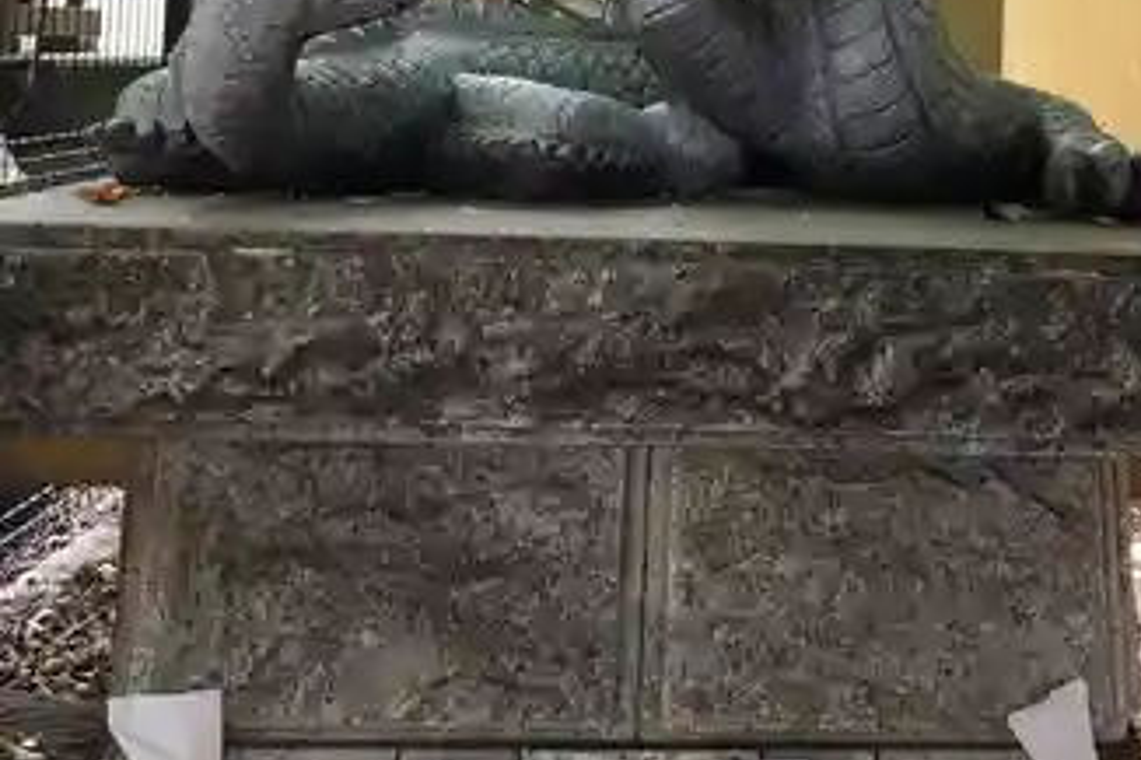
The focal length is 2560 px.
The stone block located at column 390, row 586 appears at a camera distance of 2.00 m.
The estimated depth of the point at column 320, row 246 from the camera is 1.87 m.
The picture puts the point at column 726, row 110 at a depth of 2.19 m.
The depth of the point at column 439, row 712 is 2.01 m.
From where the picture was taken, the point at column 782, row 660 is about 2.02 m away.
